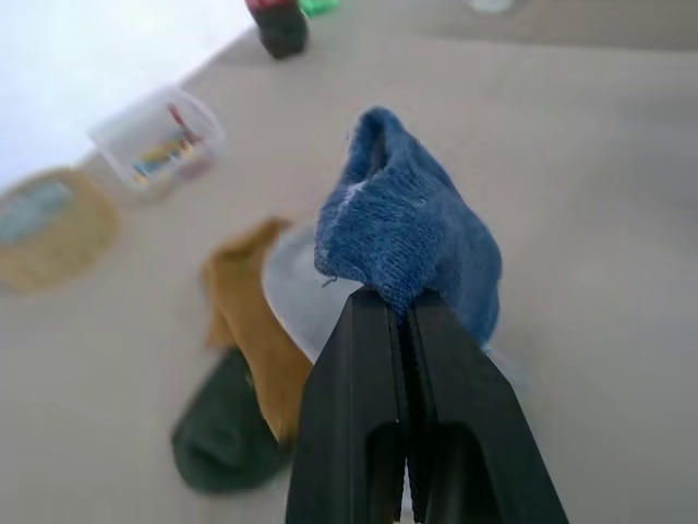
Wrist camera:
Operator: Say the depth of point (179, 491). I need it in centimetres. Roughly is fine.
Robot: 23 cm
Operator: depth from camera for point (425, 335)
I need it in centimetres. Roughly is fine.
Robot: 7 cm
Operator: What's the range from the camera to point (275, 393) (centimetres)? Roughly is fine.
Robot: 24 cm
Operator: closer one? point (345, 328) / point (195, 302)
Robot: Point (345, 328)
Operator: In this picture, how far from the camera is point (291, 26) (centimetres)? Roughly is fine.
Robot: 50 cm
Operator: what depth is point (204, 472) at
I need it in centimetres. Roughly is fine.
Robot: 23 cm
